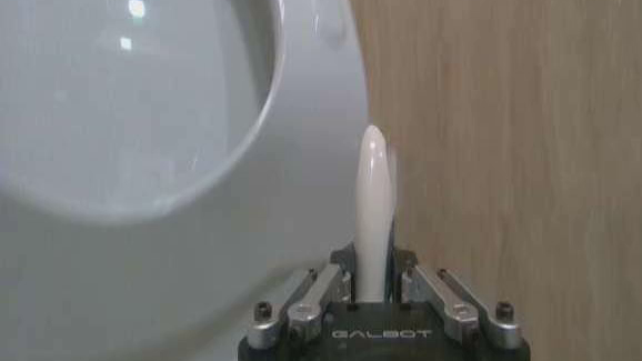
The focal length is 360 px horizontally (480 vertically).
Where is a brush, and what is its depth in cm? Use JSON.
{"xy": [374, 210], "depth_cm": 19.1}
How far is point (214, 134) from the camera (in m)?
0.31
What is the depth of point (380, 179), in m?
0.20
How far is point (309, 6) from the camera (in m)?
0.30
